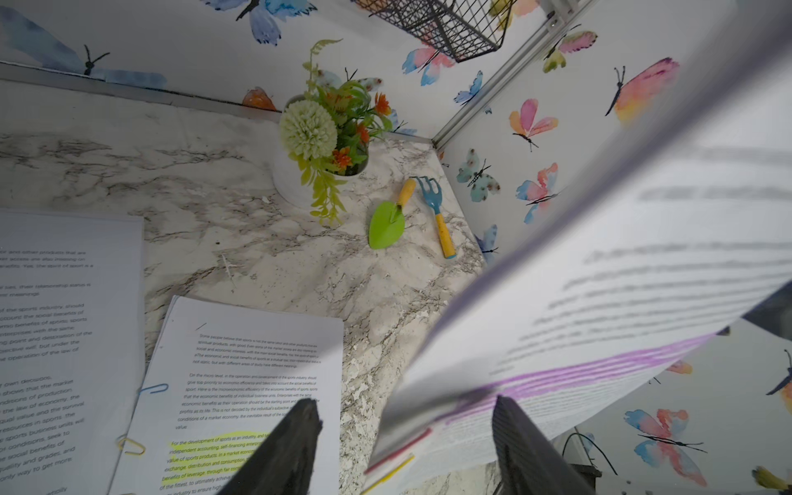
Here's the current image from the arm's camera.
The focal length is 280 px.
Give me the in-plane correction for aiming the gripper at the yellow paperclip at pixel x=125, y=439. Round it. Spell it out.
Left: twenty-five centimetres, then down: seventeen centimetres
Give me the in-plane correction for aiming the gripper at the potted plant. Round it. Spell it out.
Left: eight centimetres, then up: seven centimetres
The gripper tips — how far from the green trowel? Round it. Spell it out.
Forty-five centimetres
